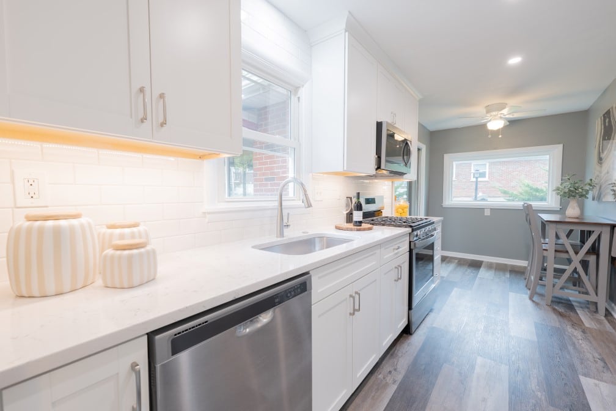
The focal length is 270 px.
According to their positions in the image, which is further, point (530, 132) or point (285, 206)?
point (530, 132)

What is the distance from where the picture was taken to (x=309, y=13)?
1.89m

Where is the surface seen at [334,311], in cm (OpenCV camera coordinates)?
(13, 52, 132)

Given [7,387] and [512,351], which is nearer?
[7,387]

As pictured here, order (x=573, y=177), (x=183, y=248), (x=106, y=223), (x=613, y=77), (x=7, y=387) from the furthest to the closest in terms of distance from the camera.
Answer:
(x=573, y=177) > (x=613, y=77) > (x=183, y=248) > (x=106, y=223) > (x=7, y=387)

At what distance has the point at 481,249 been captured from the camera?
15.4ft

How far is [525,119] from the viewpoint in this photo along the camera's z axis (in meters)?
4.29

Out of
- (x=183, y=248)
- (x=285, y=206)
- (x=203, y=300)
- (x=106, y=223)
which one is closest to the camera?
(x=203, y=300)

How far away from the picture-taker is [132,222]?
1029mm

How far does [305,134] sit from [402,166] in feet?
3.76

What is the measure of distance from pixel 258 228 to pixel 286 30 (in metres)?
1.43

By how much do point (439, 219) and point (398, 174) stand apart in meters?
0.72

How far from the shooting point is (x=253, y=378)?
89cm

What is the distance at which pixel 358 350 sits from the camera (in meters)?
1.53

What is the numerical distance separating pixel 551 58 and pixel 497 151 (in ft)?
7.68

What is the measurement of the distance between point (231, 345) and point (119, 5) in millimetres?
1117

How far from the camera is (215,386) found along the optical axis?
761 mm

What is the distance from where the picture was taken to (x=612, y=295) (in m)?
2.60

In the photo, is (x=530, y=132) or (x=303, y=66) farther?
(x=530, y=132)

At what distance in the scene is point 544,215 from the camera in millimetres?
3258

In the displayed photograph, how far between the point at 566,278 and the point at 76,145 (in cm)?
414

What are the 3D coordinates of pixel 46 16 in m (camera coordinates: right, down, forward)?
(-0.70, -0.50, 0.71)

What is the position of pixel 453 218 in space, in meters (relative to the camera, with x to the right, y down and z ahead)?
(2.69, 0.23, 4.93)
